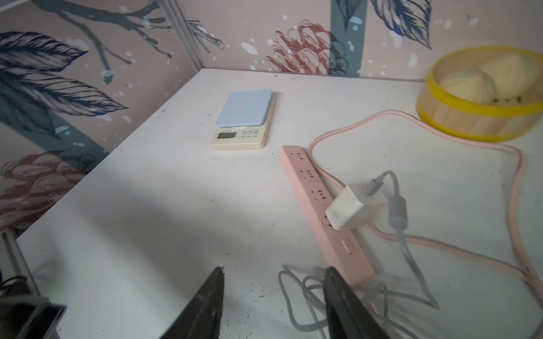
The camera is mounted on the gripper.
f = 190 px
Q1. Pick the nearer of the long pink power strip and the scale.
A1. That's the long pink power strip.

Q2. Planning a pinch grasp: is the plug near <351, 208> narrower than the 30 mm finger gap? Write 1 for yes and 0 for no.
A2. 0

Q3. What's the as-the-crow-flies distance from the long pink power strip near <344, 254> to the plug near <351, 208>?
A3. I'd say 55 mm.

